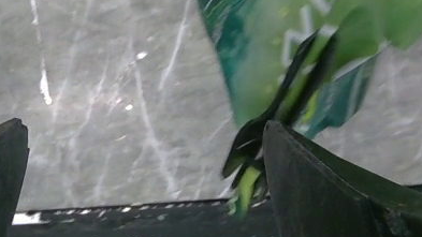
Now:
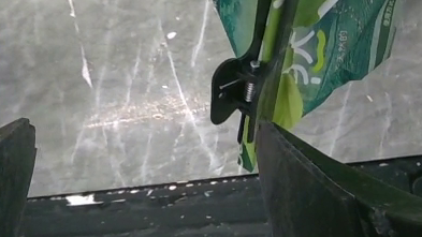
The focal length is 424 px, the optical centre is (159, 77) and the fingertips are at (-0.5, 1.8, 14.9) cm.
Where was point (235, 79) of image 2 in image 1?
[251, 139]
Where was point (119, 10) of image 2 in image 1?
[88, 23]
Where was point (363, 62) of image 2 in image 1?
[341, 109]
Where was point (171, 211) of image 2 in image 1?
[122, 234]
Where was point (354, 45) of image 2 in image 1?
[339, 95]
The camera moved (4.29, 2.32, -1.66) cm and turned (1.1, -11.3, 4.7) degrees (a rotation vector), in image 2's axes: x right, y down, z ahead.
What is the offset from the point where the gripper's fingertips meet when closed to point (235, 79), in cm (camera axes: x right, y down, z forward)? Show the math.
Same point in image 1: (251, 139)
Lens distortion: small
Without the rotation = (251, 139) rotated by (-1.1, 11.3, -4.7) degrees = (350, 140)
Parallax in x = 350 - 235 = 115 px
Pixels from centre = 350 - 159 = 191 px
Depth = (focal length · move right - pixels from centre · move ahead) / parallax = (424 · 4.29 - 191 · (-1.66)) / 115 = (1818.96 - (-317.06)) / 115 = 2136.02 / 115 = 18.6 cm
Right of the camera = (x - centre x) · depth / focal length = (235 - 159) · 18.6 / 424 = 3.3 cm
Down from the camera = (y - centre y) · depth / focal length = (79 - 77) · 18.6 / 424 = 0.1 cm
From the fingertips = (right, down, depth) - fingertips = (3.3, 0.1, 18.6) - (-0.5, 1.8, 14.9) = (3.8, -1.7, 3.7) cm
Between the fingers? no
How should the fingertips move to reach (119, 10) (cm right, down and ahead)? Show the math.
Same point in image 1: (88, 23)
Lens distortion: small
Without the rotation = (88, 23) rotated by (-1.1, 11.3, -4.7) degrees = (168, 34)
Parallax in x = 168 - 119 = 49 px
Pixels from centre = 168 - 159 = 9 px
Depth = (focal length · move right - pixels from centre · move ahead) / parallax = (424 · 4.29 - 9 · (-1.66)) / 49 = (1818.96 - (-14.94)) / 49 = 1833.9 / 49 = 37.4 cm
Right of the camera = (x - centre x) · depth / focal length = (119 - 159) · 37.4 / 424 = -3.5 cm
Down from the camera = (y - centre y) · depth / focal length = (10 - 77) · 37.4 / 424 = -5.9 cm
From the fingertips = (right, down, depth) - fingertips = (-3.5, -5.9, 37.4) - (-0.5, 1.8, 14.9) = (-3.0, -7.7, 22.5) cm
Between the fingers? no
